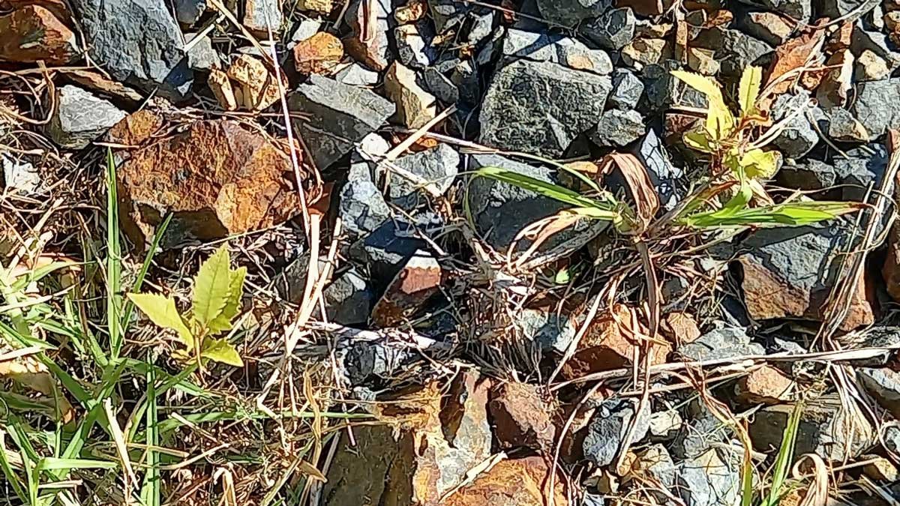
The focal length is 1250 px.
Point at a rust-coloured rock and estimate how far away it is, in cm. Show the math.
Location: (202, 180)
Edge pixels: (118, 175), (295, 191)
Size in pixels = sqrt((295 - 118)**2 + (191 - 175)**2) = 178 px
Real size ~ 8.2 cm
Depth = focal length * real size / size in pixels = 1250 * 8.2 / 178 = 57.6 cm
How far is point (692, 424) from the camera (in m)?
0.572
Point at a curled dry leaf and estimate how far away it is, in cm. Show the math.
Location: (635, 184)
Edge pixels: (617, 153), (652, 218)
Size in pixels = sqrt((652 - 617)**2 + (218 - 153)**2) = 74 px
Real size ~ 3.3 cm
Depth = focal length * real size / size in pixels = 1250 * 3.3 / 74 = 55.7 cm
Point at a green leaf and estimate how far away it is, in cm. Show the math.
Location: (211, 287)
Edge pixels: (202, 326), (223, 245)
Size in pixels = sqrt((223 - 202)**2 + (326 - 245)**2) = 84 px
Real size ~ 3.4 cm
Depth = focal length * real size / size in pixels = 1250 * 3.4 / 84 = 50.6 cm
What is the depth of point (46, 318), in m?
0.579
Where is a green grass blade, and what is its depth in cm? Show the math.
Location: (113, 260)
Edge pixels: (109, 148), (113, 359)
Size in pixels = sqrt((113 - 109)**2 + (359 - 148)**2) = 211 px
Real size ~ 9.4 cm
Depth = focal length * real size / size in pixels = 1250 * 9.4 / 211 = 55.7 cm
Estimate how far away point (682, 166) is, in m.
0.576
